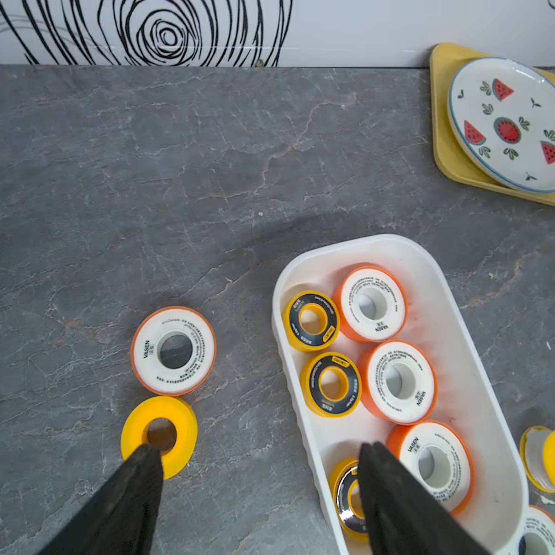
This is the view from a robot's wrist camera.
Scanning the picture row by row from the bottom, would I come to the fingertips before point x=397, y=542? nope
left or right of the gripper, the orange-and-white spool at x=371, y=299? right
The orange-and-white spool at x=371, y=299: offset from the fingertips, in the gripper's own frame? 0.114 meters to the right, 0.070 meters down and 0.211 meters forward
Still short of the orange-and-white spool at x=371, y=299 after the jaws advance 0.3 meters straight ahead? nope
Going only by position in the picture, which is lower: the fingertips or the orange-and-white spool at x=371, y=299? the fingertips
